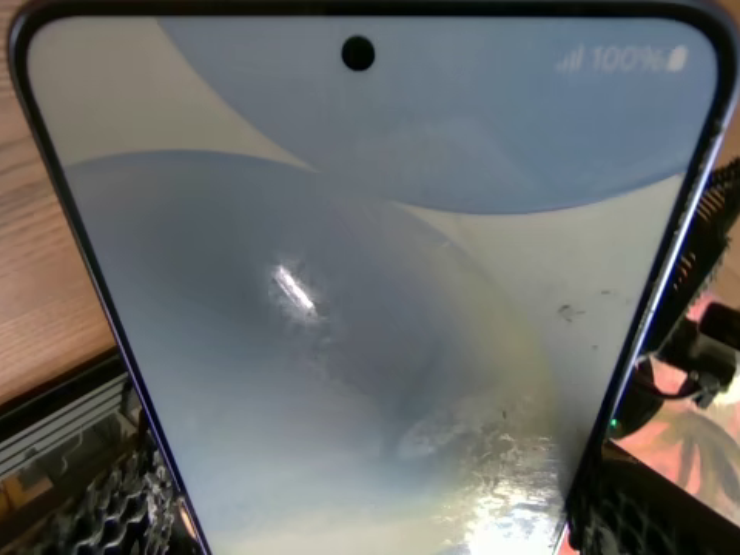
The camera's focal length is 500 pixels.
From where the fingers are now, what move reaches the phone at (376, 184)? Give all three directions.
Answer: Right: 0.0 inches, up: 2.2 inches and back: 0.4 inches
